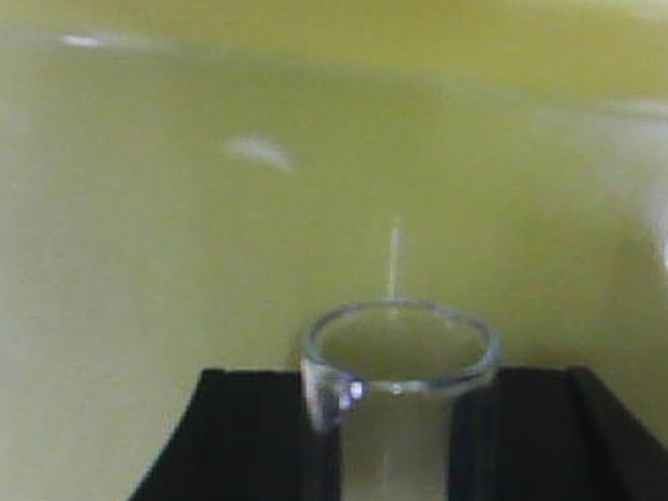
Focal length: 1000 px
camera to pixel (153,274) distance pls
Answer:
Pixel (153,274) appears at a camera distance of 0.138 meters.
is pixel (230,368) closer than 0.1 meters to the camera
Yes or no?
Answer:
No
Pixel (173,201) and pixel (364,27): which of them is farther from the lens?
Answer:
In terms of distance to the camera, between pixel (173,201) and pixel (364,27) the larger belongs to pixel (173,201).
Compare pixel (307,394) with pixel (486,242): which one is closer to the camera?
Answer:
Measured from the camera, the closer of pixel (307,394) and pixel (486,242) is pixel (307,394).
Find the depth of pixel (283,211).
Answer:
The distance from the camera to pixel (283,211) comes out to 0.133 meters.
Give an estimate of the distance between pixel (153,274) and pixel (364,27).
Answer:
The straight-line distance between pixel (153,274) and pixel (364,27) is 0.049 meters.
